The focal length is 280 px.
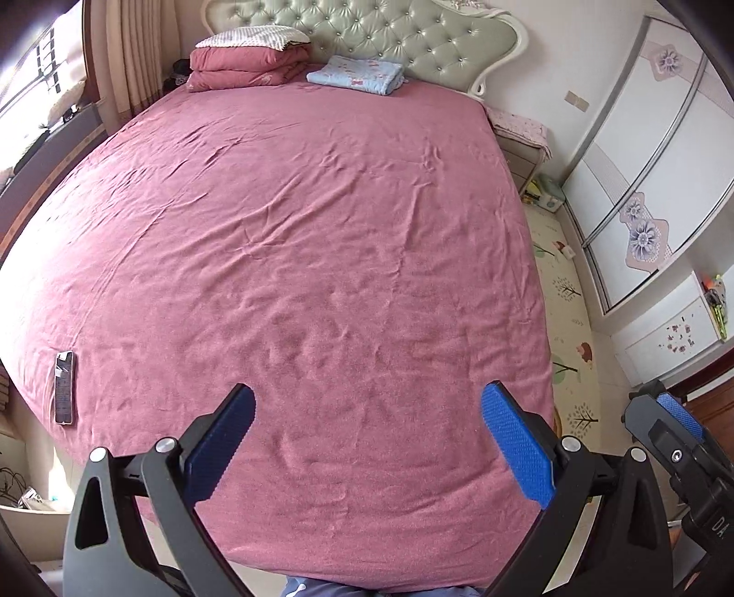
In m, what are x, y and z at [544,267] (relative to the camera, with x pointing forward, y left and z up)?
(1.421, -1.037, 0.231)

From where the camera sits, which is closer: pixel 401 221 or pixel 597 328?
pixel 401 221

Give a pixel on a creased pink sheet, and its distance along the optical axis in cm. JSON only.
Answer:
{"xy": [321, 230], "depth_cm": 58.5}

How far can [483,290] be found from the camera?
1.864 ft

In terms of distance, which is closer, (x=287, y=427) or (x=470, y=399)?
(x=287, y=427)

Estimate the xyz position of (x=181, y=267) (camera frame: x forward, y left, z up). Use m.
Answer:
(0.482, 0.381, 0.080)

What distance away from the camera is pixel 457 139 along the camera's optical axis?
3.088 feet

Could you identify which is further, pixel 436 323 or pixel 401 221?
pixel 401 221

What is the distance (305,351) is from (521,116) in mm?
2122

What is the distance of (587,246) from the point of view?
4.702 ft

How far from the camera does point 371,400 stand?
0.419 m

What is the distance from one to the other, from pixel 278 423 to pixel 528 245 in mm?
738

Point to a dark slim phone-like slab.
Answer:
[64,387]

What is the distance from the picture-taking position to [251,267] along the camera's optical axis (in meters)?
0.513

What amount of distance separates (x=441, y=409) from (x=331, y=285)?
0.291 m

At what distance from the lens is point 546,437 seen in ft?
0.229

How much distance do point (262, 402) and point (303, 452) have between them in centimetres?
9.9

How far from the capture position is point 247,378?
408mm

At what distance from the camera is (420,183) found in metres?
0.723

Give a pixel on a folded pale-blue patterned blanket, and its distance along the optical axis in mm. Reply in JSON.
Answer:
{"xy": [356, 74], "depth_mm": 1133}
